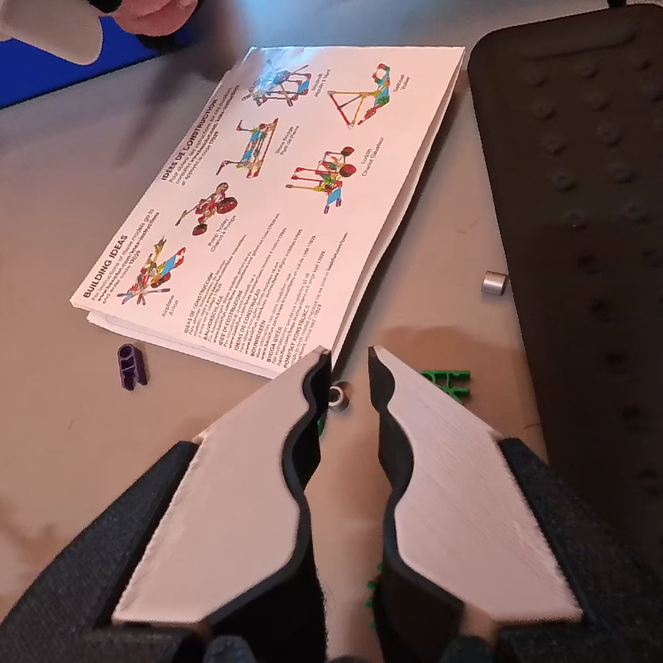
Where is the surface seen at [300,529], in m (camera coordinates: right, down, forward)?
(-0.005, 0.033, 0.071)

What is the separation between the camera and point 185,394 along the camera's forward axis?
0.22m

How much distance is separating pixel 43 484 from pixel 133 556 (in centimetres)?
18.8

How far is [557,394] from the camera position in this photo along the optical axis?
0.17m

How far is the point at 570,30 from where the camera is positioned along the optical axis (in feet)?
0.81

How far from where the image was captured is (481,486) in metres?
0.08

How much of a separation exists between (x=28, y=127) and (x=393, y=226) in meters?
0.28

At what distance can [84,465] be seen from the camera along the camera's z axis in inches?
8.58

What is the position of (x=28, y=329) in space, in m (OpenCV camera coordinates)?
(-0.167, 0.004, 0.268)

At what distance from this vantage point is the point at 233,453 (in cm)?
9.0

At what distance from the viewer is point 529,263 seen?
19.6cm

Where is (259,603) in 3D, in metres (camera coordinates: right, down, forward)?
(-0.010, 0.040, 0.061)

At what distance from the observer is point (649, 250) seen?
0.18 m

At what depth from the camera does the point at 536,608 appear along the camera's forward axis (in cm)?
5.7
